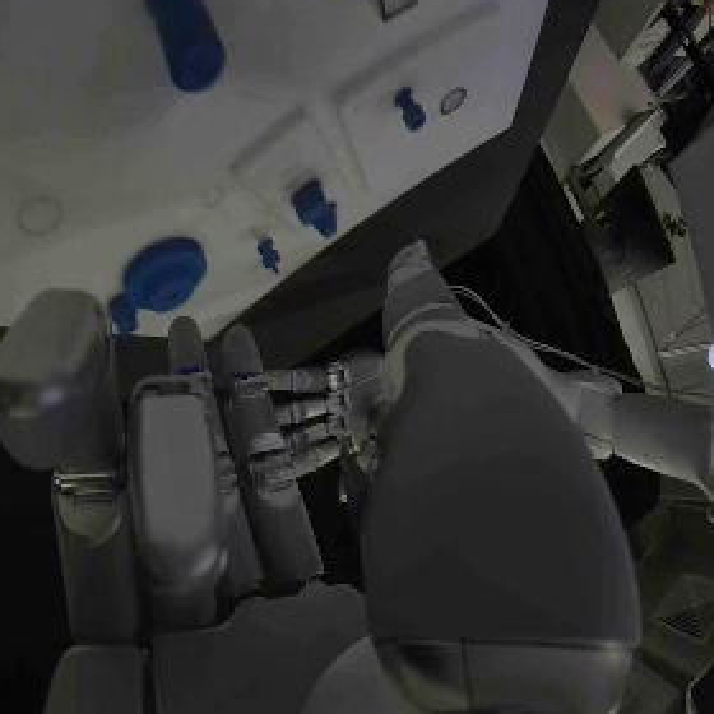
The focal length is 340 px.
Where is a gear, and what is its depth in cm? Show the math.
Pixel: (161, 274)
Opposite edges: (164, 240), (164, 312)
Span in pixels = 312 - 240 = 72 px
Physical span: about 4.3 cm
Distance = focal length * physical span / span in pixels = 340 * 4.3 / 72 = 20.3 cm
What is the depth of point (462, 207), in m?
0.405
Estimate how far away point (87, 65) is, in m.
0.079
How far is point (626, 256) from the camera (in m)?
1.062
